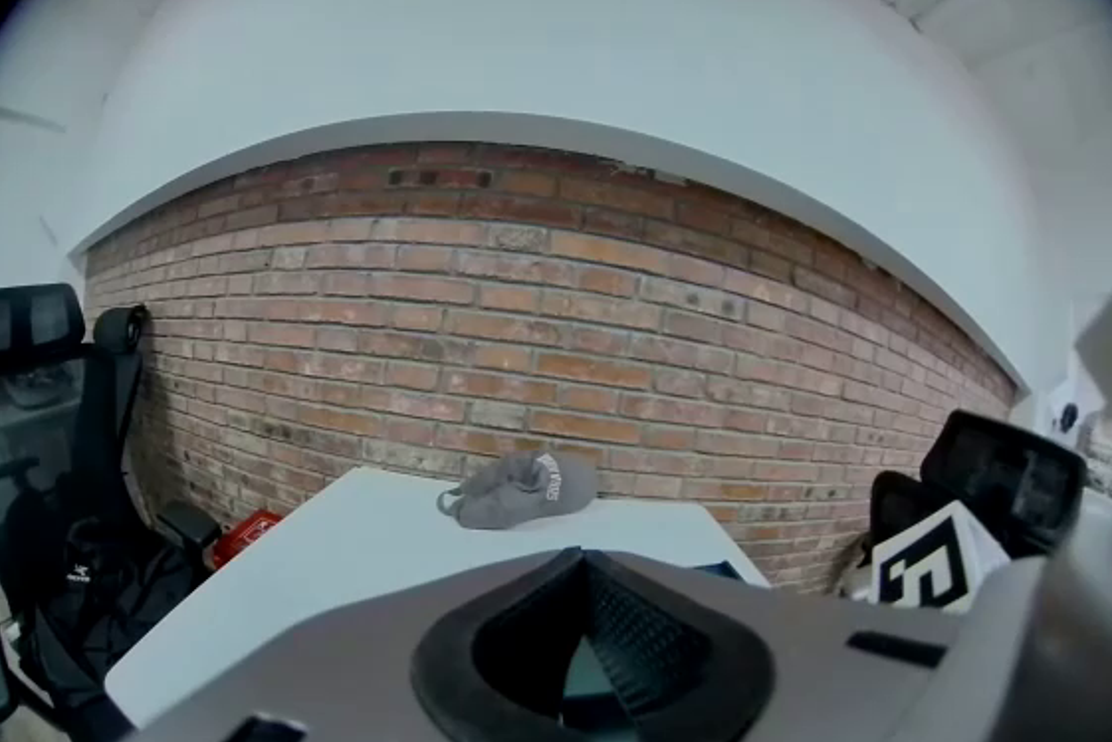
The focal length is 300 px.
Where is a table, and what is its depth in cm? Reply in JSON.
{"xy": [320, 562], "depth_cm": 30.5}
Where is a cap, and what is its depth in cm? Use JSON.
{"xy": [518, 489], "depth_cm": 46.8}
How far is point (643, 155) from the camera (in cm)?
43.3
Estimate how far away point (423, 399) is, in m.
0.571
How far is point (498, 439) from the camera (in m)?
0.598
